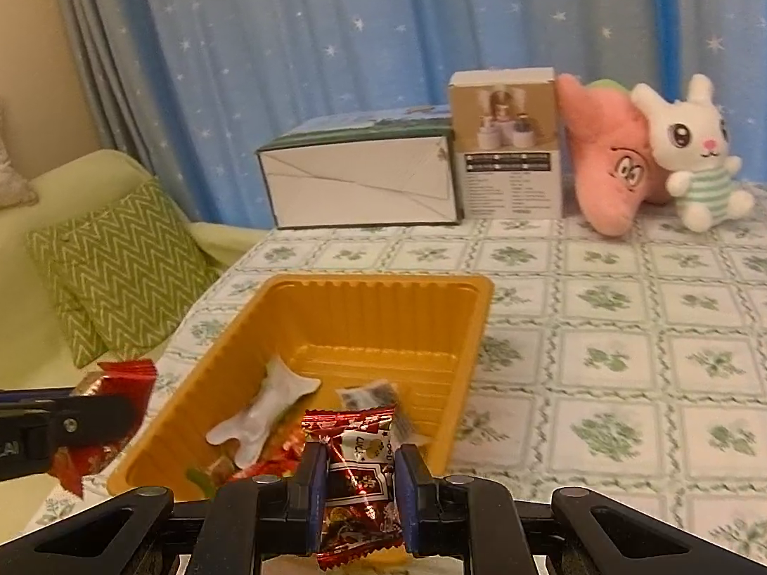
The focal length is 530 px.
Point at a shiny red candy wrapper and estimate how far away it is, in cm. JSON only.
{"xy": [359, 519], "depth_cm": 13.3}
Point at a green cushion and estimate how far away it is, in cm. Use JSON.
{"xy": [129, 261], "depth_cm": 120.9}
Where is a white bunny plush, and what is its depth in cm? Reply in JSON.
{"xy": [687, 131], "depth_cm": 49.3}
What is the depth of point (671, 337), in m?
0.410
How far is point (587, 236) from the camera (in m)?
0.581
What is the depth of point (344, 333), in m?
0.490
